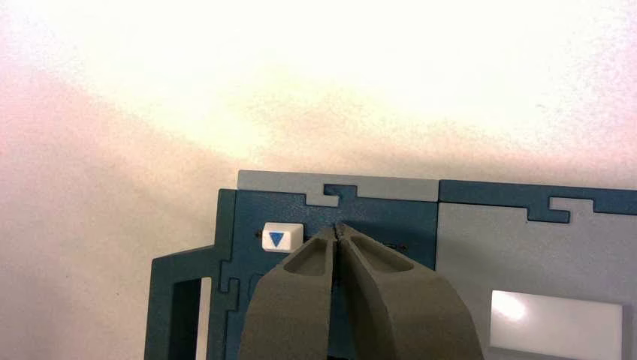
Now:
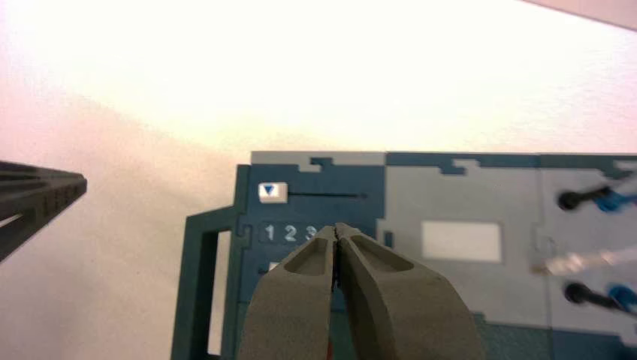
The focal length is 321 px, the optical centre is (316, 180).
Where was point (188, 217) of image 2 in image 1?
[155, 261]
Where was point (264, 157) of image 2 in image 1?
[255, 179]
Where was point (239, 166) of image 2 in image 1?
[222, 188]
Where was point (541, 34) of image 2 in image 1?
out of view
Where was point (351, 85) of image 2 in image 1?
[382, 60]
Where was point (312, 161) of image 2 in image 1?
[326, 190]
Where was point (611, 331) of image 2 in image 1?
out of view
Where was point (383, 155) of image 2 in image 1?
[436, 185]
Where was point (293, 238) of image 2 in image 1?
hidden
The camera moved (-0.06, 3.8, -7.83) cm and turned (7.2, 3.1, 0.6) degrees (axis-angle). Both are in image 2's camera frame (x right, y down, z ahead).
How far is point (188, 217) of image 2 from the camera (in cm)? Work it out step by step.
Same point in image 1: (155, 261)
Lens distortion: small
Without the rotation = (155, 261) rotated by (-7.2, -3.1, -0.6) degrees = (126, 311)
Shift in y = 311 - 217 = 94 px
Pixels from centre = 311 - 180 = 131 px
Depth = (focal length * move down - pixels from centre * move ahead) / shift = (321 * 3.8 - 131 * (-7.83)) / 94 = (1219.8 - (-1025.73)) / 94 = 2245.53 / 94 = 23.9 cm
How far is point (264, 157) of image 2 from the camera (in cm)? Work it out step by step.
Same point in image 1: (255, 179)
Lens distortion: small
Without the rotation = (255, 179) rotated by (-7.2, -3.1, -0.6) degrees = (236, 221)
Shift in y = 221 - 157 = 64 px
Pixels from centre = 221 - 180 = 41 px
Depth = (focal length * move down - pixels from centre * move ahead) / shift = (321 * 3.8 - 41 * (-7.83)) / 64 = (1219.8 - (-321.03)) / 64 = 1540.83 / 64 = 24.1 cm
